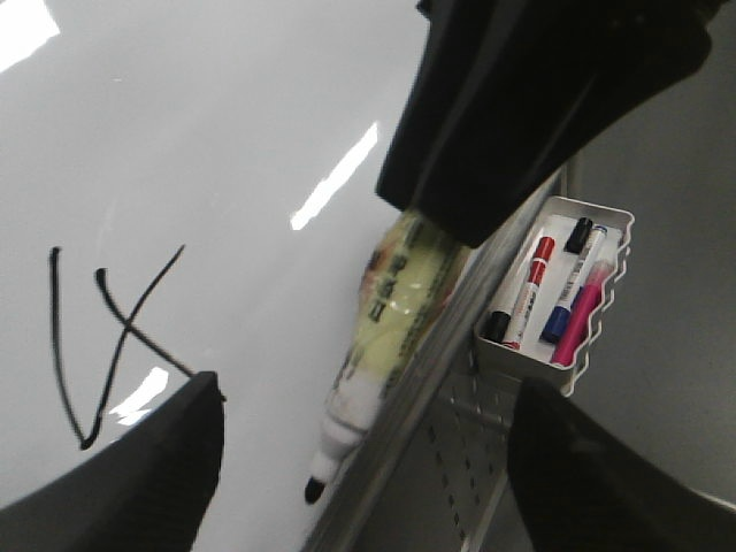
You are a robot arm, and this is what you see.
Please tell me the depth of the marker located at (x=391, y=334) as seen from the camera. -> About 15.6 cm.
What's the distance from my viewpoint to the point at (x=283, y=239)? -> About 27.1 cm.
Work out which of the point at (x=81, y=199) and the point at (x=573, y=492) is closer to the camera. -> The point at (x=573, y=492).
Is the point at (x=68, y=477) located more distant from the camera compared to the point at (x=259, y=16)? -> Nope.
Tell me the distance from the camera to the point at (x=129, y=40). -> About 25.3 cm.
